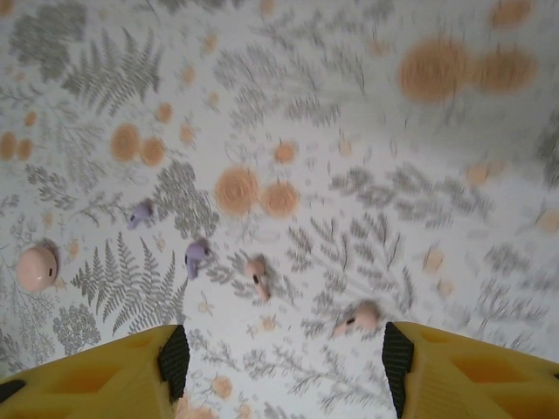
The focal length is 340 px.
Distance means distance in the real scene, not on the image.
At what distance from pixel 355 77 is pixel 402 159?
7.3 centimetres

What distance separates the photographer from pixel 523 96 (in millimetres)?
209

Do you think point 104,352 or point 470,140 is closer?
point 104,352

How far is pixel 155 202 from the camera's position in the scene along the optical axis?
32.6 centimetres

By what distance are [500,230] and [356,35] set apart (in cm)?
17.2

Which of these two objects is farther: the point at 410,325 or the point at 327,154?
the point at 327,154

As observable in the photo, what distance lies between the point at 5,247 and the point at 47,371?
466mm

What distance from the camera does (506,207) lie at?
0.21 metres

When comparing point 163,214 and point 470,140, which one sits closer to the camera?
point 470,140

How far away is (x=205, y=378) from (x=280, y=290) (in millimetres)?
104

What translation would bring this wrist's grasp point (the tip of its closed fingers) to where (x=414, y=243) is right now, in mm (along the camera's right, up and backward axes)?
(88, 12, -135)

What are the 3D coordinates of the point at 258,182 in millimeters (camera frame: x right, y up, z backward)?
(-20, 22, -282)

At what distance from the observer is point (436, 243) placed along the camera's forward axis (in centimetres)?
22.3

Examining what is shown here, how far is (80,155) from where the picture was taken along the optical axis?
1.238 ft

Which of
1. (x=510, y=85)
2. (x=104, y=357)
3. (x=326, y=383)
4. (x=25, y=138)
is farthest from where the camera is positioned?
(x=25, y=138)

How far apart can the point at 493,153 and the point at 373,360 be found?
0.16 meters

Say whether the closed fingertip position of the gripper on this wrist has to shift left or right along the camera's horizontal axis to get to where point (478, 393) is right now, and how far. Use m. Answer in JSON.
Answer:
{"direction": "right", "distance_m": 0.032}

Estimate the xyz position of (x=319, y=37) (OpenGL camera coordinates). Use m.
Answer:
(0.030, 0.136, -0.270)

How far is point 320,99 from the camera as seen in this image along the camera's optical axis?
0.870 ft

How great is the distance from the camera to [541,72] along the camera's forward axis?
20.7 centimetres

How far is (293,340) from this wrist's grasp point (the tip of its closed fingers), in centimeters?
17.6

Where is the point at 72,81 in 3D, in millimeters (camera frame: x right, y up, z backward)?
(-245, 149, -394)

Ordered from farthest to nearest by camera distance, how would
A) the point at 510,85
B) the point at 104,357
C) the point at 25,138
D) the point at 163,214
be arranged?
the point at 25,138 → the point at 163,214 → the point at 510,85 → the point at 104,357

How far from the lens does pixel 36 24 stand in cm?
43.5

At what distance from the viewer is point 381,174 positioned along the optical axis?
0.24 metres

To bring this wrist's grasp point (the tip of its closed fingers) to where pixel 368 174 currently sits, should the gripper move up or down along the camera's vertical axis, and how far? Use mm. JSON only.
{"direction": "up", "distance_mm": 61}

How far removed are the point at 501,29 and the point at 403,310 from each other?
0.19 meters
